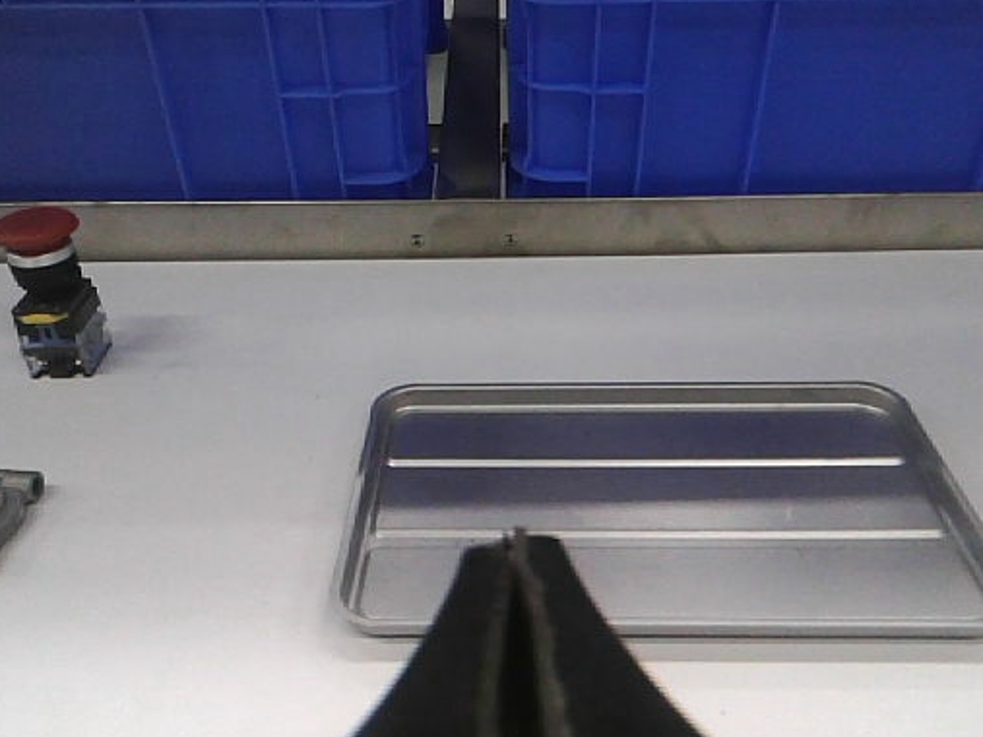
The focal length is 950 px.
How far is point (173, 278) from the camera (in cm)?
54.3
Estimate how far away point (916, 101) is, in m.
0.506
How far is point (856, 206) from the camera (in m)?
0.532
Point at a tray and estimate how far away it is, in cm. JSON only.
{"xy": [677, 489], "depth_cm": 37.7}
